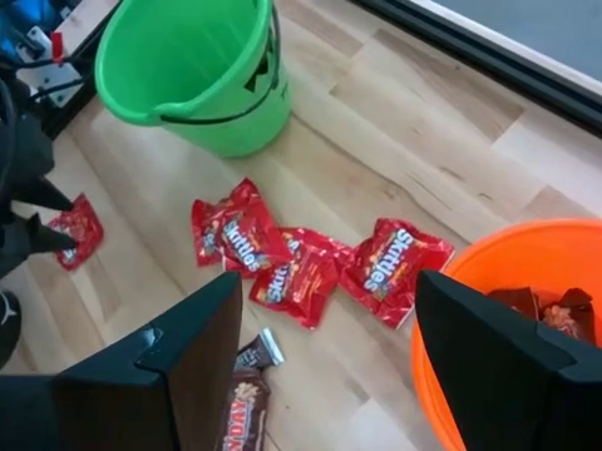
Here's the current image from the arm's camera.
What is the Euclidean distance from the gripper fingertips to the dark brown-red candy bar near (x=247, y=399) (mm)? approximately 259 mm
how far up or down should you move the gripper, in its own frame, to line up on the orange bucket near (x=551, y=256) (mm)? down by 45 mm
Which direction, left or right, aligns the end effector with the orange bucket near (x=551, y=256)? right
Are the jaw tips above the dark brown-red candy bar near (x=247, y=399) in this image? yes
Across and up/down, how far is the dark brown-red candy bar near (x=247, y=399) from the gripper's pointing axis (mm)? left by 54 mm; down by 194 mm
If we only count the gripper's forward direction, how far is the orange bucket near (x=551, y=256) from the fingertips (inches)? approximately 4.6 in
